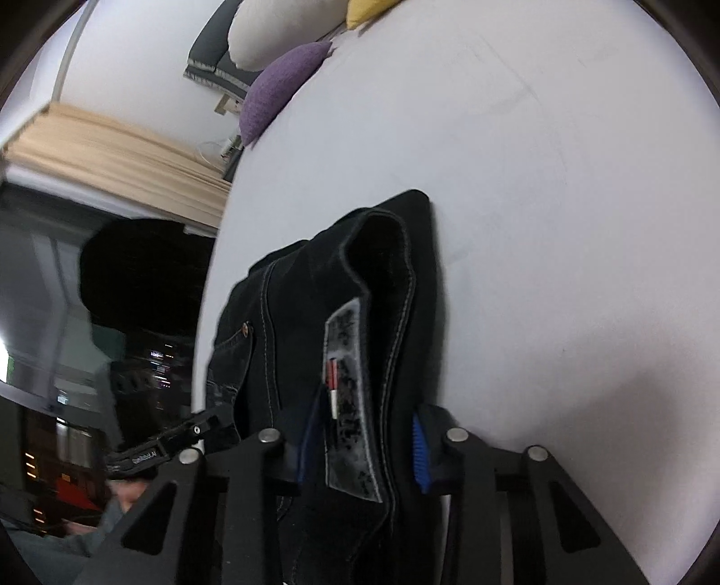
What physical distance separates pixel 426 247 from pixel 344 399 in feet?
0.260

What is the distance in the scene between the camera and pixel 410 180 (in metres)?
0.155

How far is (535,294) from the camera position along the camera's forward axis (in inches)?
3.47

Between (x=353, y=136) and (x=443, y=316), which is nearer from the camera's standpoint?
(x=443, y=316)

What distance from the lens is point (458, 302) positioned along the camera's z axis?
113 millimetres

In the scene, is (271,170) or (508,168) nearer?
(508,168)

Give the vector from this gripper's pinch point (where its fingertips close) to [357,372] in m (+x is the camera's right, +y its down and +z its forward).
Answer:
(-0.002, -0.013, -0.022)

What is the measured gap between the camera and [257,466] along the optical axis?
63 millimetres

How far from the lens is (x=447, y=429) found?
0.083 m

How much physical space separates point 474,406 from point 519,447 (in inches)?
0.96

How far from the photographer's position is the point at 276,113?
2.189 feet

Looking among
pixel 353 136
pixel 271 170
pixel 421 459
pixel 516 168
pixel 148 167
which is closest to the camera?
pixel 421 459

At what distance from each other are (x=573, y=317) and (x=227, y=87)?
1912 millimetres

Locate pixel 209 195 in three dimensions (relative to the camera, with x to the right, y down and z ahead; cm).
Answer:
(-100.8, -77.5, 156.3)

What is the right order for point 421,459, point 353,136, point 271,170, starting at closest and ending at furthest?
point 421,459, point 353,136, point 271,170

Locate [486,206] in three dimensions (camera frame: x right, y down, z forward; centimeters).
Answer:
(5.8, -4.8, 11.2)

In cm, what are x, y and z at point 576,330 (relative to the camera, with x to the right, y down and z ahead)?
(7.2, 0.6, 7.3)

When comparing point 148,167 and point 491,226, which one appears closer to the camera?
point 491,226

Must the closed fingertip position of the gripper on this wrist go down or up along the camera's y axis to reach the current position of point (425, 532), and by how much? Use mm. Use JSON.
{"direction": "down", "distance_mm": 53}

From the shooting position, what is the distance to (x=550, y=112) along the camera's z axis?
0.090 m

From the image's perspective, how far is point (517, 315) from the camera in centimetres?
9.2

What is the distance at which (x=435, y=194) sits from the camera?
13.7cm

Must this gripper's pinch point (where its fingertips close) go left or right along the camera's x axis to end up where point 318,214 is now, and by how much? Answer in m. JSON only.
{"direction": "left", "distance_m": 0.037}

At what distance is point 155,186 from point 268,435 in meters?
1.900

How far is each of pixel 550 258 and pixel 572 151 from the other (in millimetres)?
55

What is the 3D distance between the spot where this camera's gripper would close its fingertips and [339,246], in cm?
6.8

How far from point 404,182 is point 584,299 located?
0.124 m
